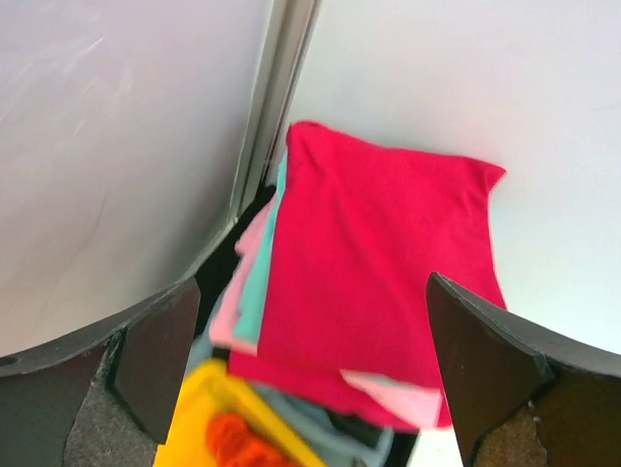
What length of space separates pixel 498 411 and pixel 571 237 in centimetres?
36.4

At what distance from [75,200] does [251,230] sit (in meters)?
0.182

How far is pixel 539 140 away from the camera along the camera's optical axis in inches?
13.14

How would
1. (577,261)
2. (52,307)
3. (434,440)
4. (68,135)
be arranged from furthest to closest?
(434,440)
(577,261)
(52,307)
(68,135)

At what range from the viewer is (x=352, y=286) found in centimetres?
30.6

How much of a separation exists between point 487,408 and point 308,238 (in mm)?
225

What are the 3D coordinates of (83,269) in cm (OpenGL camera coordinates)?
(-14.5, -2.3, -25.4)

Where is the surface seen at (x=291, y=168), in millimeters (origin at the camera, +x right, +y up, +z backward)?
(-16, 53, -328)

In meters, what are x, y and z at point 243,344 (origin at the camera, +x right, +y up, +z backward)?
(-0.052, -0.087, -0.310)

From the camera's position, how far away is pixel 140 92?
21.3cm

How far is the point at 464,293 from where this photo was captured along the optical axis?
0.123 m

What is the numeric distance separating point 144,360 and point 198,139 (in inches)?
9.41

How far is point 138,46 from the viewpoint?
0.192 metres

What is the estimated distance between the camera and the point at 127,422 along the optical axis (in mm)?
93

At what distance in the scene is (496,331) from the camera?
93 mm

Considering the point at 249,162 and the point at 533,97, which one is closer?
the point at 533,97

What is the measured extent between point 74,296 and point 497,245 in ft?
1.299

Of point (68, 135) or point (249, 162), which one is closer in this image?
point (68, 135)

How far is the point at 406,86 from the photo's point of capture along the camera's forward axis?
350mm

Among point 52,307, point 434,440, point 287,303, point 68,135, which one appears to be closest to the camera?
point 68,135

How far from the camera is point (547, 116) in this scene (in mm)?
318

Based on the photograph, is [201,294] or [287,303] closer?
[287,303]

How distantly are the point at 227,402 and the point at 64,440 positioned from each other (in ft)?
1.010
